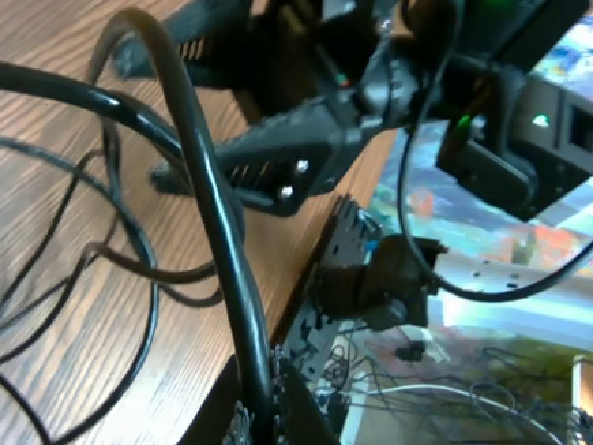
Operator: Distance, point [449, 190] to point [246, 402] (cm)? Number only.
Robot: 113.5
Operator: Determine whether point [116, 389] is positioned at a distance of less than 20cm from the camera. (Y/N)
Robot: N.
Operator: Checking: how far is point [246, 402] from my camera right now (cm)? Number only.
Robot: 7.5
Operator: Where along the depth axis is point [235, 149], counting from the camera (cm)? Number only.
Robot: 19.3
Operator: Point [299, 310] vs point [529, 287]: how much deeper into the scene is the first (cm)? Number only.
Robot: 14.6
